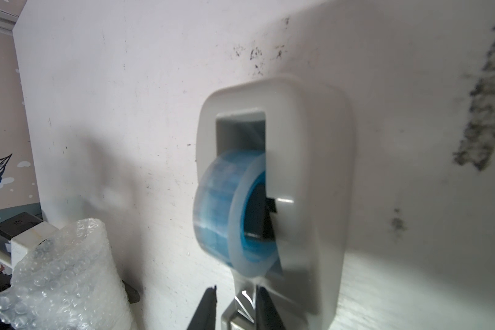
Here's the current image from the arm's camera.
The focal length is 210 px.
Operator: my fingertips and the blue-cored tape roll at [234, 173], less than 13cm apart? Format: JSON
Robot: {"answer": true}
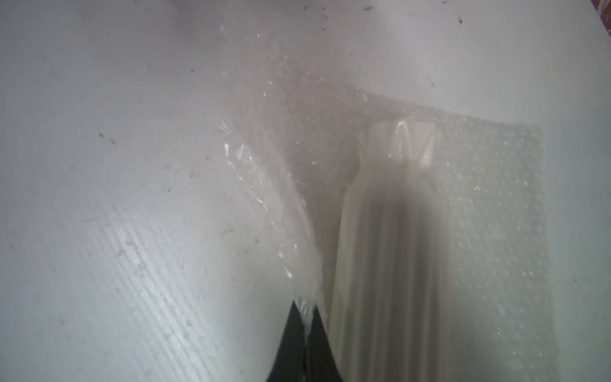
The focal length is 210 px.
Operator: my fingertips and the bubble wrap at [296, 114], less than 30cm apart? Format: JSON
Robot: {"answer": true}
